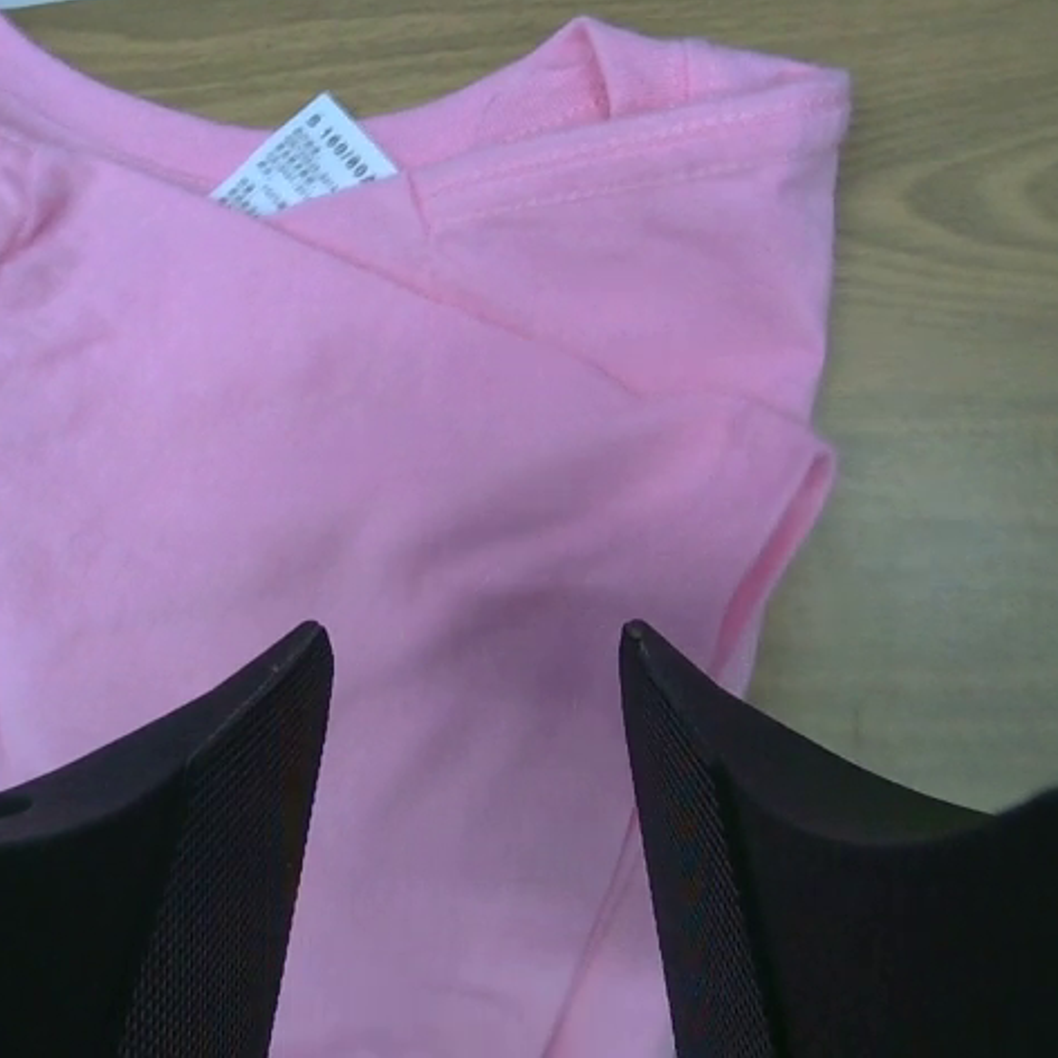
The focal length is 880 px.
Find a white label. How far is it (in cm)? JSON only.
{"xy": [310, 151], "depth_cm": 19.1}
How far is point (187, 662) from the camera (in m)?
0.203
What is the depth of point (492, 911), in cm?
19.1
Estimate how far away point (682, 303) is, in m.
0.178
